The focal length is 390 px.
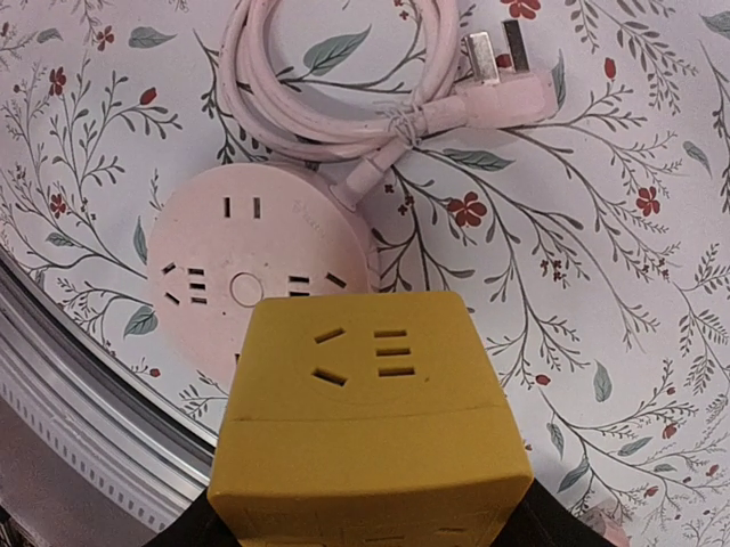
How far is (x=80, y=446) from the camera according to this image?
0.24m

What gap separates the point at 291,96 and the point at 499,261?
0.368ft

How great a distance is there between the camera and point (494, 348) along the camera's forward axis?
0.17 m

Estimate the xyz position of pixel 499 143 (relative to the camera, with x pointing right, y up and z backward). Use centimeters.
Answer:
(5.4, 5.3, -14.9)

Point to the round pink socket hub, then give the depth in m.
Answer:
(257,268), 0.146 m

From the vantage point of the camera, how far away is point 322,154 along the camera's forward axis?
0.15 meters

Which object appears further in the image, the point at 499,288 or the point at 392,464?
the point at 499,288

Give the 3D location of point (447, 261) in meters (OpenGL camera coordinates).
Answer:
(0.035, 0.004, -0.165)

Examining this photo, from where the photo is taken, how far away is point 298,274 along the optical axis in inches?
5.70

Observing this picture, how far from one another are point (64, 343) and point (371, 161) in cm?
24.6

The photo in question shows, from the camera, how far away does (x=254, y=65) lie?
0.15m

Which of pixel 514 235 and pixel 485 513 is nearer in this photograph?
pixel 485 513

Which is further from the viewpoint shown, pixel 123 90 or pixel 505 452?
pixel 123 90

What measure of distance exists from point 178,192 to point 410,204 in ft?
0.32

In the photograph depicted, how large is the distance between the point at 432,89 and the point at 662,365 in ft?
0.60

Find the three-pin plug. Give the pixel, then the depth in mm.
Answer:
(511, 100), 113 mm

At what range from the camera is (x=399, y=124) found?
0.427 feet

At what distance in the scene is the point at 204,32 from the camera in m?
0.15

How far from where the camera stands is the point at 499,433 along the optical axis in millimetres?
66
